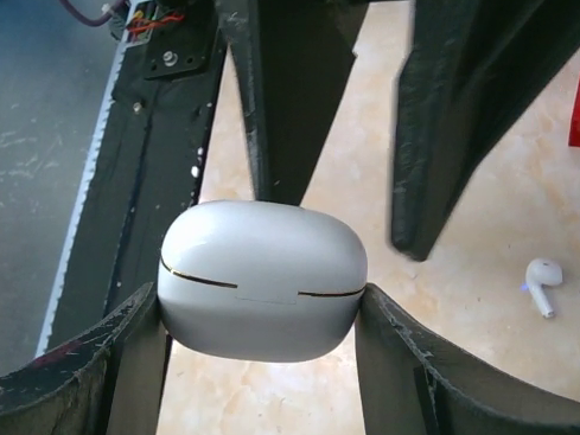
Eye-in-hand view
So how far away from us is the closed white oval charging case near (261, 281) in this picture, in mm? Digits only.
122
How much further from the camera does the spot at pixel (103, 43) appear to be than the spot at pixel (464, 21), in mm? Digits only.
437
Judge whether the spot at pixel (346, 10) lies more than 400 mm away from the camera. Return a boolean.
False
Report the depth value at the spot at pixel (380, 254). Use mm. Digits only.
333
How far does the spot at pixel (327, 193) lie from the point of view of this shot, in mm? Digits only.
365
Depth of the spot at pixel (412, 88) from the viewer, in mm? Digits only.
103
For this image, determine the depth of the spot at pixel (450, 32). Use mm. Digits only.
95
